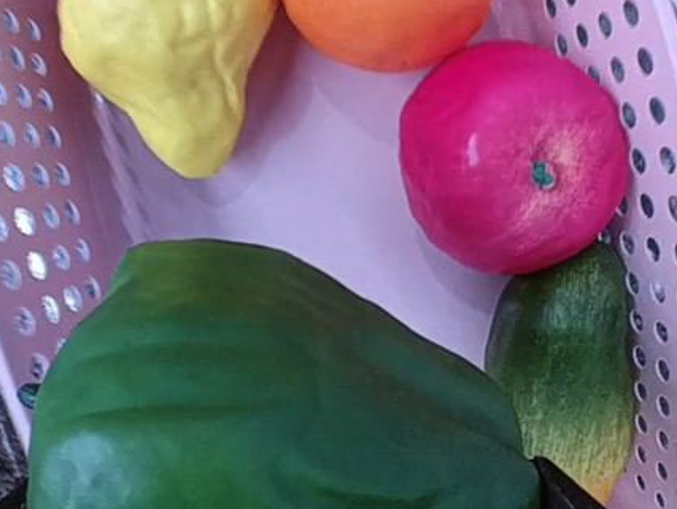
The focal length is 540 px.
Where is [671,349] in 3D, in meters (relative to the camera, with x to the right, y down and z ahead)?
(0.113, 0.033, 0.160)

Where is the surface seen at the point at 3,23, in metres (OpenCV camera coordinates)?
(-0.112, -0.077, 0.147)

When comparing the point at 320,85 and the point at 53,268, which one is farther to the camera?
the point at 320,85

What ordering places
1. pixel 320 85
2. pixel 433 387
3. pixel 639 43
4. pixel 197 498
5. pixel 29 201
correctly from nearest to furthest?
pixel 197 498 < pixel 433 387 < pixel 639 43 < pixel 29 201 < pixel 320 85

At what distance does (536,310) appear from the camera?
176 mm

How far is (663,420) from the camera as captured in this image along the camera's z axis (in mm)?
171

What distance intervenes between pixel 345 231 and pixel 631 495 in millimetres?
167

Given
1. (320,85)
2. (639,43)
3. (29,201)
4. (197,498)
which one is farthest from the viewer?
(320,85)

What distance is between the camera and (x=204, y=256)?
8.9 centimetres

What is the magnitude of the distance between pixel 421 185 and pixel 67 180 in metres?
0.13

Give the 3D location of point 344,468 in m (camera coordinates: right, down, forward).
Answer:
(0.001, 0.029, 0.070)

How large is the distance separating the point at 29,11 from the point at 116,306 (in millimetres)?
149

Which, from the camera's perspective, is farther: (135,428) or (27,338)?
(27,338)

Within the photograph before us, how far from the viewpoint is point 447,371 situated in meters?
0.10

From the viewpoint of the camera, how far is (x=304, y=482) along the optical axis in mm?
66

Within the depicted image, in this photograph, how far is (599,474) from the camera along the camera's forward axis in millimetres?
173

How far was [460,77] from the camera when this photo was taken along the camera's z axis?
0.490ft

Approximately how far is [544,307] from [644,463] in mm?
88

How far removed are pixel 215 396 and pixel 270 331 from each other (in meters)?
0.01

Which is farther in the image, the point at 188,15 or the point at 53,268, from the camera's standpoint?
the point at 53,268

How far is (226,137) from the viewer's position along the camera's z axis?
174 mm

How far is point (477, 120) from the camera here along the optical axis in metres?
0.14

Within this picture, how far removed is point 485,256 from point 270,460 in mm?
110
